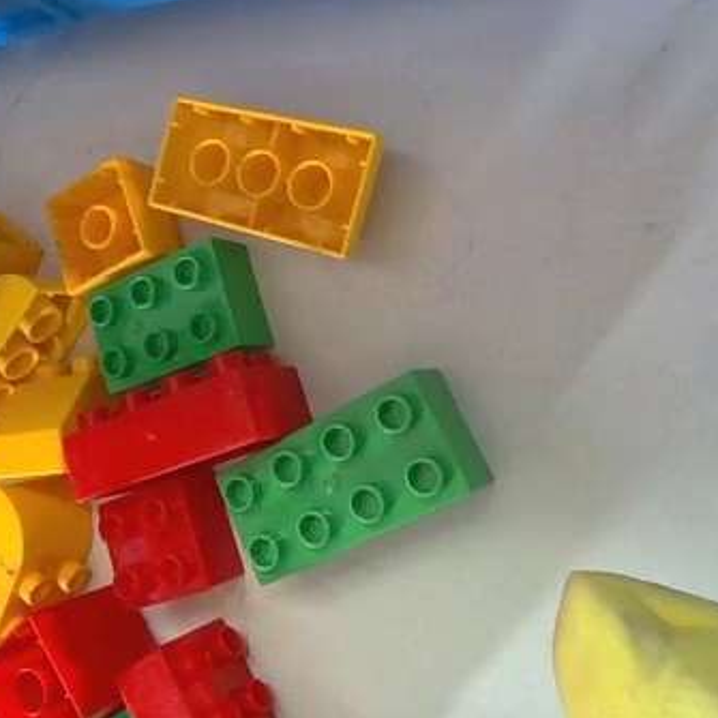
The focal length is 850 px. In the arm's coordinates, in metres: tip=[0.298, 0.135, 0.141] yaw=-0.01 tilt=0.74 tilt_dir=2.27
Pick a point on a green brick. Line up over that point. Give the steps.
Green brick: pixel (391, 457)
Spot straight below the gripper: (521, 482)
Error right in the image ≈ -0.027 m
Error up in the image ≈ 0.006 m
Image right, in the arm's axes = (cos(yaw), sin(yaw)) = (cos(-0.01), sin(-0.01)) = (1.000, -0.010)
Image up, in the arm's axes = (-sin(yaw), cos(yaw)) = (0.010, 1.000)
Move = error right * image right + error up * image up = -0.027 * (1.000, -0.010) + 0.006 * (0.010, 1.000) = (-0.027, 0.006) m
Goal = tip + move = (0.298, 0.135) + (-0.027, 0.006) = (0.271, 0.141) m
Distance to move = sqrt((-0.027)^2 + 0.006^2) = 0.028 m
Lined up already (within 0.02 m)? 0.028 >= 0.02, so no
